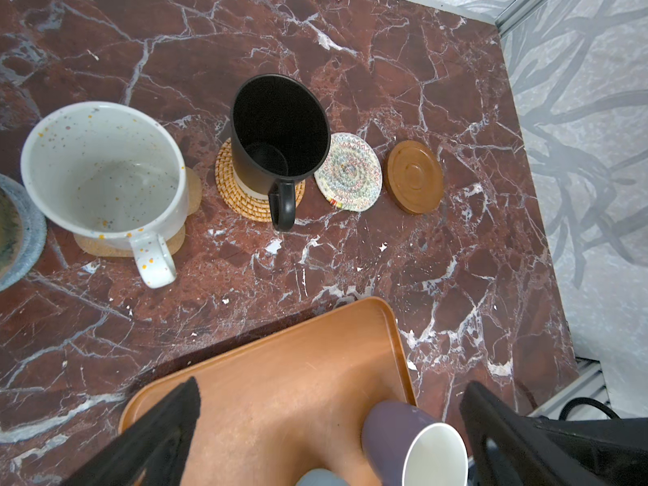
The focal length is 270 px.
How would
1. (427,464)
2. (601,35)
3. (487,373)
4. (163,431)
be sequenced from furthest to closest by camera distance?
(601,35) → (487,373) → (427,464) → (163,431)

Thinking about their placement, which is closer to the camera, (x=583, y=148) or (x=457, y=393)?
(x=457, y=393)

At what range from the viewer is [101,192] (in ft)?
0.843

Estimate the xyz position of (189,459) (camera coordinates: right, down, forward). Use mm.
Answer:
(-129, 195, 266)

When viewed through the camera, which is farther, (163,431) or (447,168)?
(447,168)

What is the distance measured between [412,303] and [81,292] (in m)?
0.380

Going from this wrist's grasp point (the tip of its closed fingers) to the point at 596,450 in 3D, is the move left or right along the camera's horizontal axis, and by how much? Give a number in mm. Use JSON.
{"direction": "right", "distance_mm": 178}

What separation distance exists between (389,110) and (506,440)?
1.433ft

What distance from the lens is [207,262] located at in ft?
0.983

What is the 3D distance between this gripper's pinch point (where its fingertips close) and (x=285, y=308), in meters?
0.237

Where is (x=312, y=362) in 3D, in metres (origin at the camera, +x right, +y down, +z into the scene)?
(-0.013, 0.132, 0.325)

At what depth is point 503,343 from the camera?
460 millimetres

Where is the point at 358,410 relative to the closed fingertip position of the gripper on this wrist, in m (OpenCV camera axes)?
(0.041, 0.143, 0.244)

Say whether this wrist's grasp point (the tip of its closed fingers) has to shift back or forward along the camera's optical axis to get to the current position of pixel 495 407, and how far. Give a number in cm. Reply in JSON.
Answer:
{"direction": "back", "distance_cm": 1.7}

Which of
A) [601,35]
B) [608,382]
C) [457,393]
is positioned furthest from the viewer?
[608,382]

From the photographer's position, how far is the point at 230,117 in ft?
0.721

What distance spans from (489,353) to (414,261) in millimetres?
202

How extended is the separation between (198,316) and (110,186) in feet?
0.469

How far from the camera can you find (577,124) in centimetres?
53.8

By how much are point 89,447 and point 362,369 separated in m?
0.275

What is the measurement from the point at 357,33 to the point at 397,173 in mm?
216

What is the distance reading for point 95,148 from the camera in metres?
0.228

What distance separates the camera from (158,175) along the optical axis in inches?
10.84

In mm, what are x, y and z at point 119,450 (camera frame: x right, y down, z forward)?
(-48, 46, 66)

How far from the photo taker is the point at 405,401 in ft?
1.197

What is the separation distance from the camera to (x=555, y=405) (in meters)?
0.488

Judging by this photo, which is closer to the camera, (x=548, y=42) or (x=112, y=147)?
(x=112, y=147)
